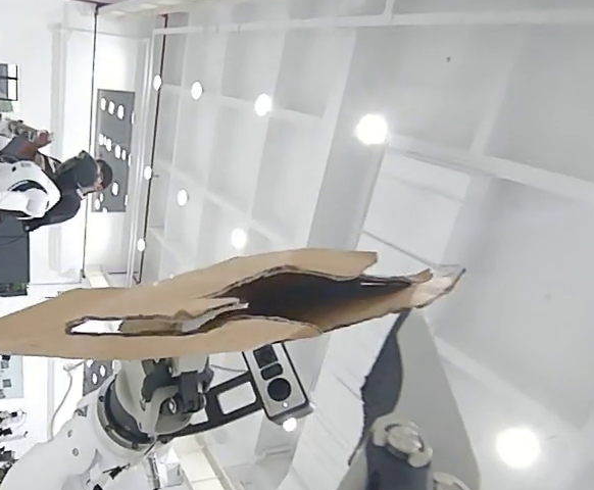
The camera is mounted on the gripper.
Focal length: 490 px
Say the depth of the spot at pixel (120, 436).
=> Roughly 13.7 in.
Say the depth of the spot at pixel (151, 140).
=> Roughly 299.2 in.
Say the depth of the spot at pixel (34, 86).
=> Roughly 257.2 in.
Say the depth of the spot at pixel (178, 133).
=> Roughly 296.2 in.
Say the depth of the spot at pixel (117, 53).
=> Roughly 285.8 in.
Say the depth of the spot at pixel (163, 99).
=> Roughly 302.8 in.
